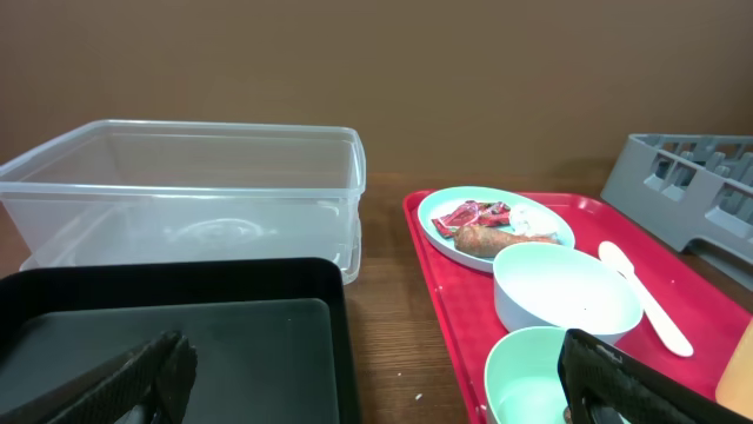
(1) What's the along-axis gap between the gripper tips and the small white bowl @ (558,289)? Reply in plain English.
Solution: I'd say 22.2 centimetres.
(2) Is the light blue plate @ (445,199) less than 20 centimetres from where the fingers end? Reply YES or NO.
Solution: NO
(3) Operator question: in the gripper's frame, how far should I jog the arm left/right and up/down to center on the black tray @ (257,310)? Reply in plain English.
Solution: Move the gripper 10.5 centimetres left and 15.3 centimetres down.
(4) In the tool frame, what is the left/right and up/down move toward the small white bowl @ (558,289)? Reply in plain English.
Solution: Shift 17.2 centimetres right and 15.1 centimetres down.
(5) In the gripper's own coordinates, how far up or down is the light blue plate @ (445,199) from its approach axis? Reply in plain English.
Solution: It's 14.0 centimetres down in the gripper's frame.
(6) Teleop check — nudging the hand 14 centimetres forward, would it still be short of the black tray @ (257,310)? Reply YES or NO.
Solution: YES
